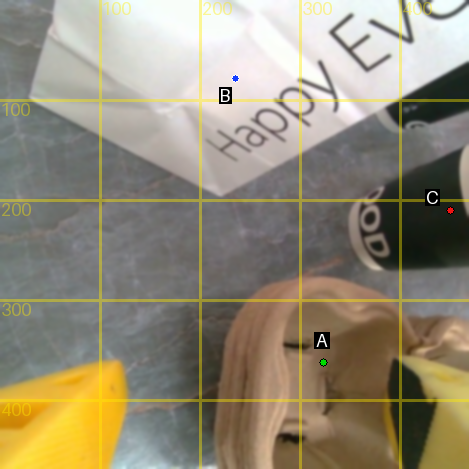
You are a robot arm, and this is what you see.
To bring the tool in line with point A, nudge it right.
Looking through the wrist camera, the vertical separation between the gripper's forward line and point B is 0.062m up.
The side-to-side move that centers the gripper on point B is 0.008m to the left.
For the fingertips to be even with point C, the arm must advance 0.140m.
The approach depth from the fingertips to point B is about 0.089m.
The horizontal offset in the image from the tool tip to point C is 0.114m to the right.
